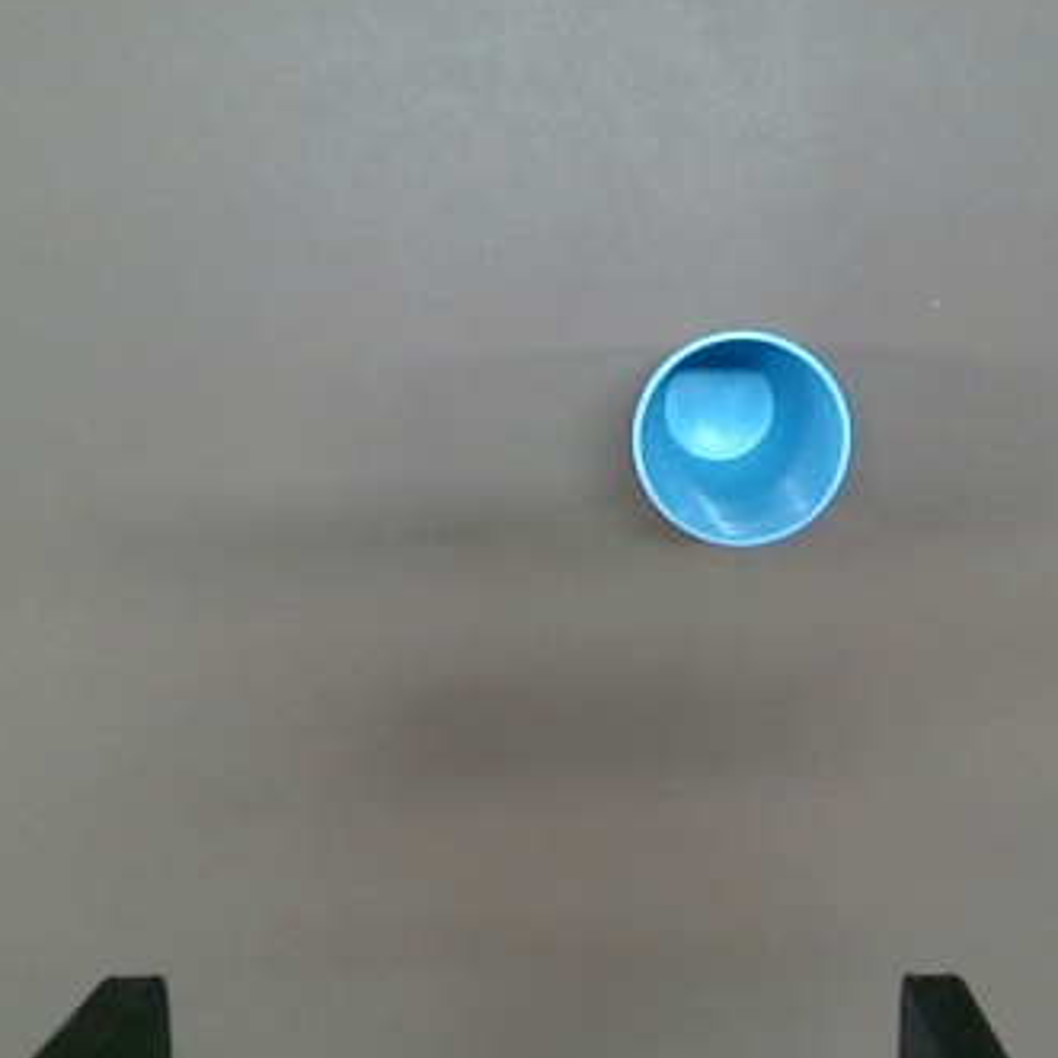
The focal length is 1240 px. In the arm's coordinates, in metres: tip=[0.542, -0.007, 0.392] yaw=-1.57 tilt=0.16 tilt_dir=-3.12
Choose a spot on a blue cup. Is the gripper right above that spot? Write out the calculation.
Blue cup: at (739, 417)
Going straight down, the gripper lands at: (588, 458)
Gap right in the picture ~ 0.066 m
Gap up in the picture ~ 0.019 m
Picture right, in the arm's axes = (cos(yaw), sin(yaw)) = (cos(-1.57), sin(-1.57)) = (0.001, -1.000)
Picture up, in the arm's axes = (-sin(yaw), cos(yaw)) = (1.000, 0.001)
Move = gap right * picture right + gap up * picture up = 0.066 * (0.001, -1.000) + 0.019 * (1.000, 0.001) = (0.019, -0.066) m
New position = tip + move = (0.542, -0.007) + (0.019, -0.066) = (0.561, -0.073) m
Length of the move = sqrt(0.019**2 + (-0.066)**2) = 0.069 m
Lined up (within 0.02 m)? 0.069 >= 0.02, so no
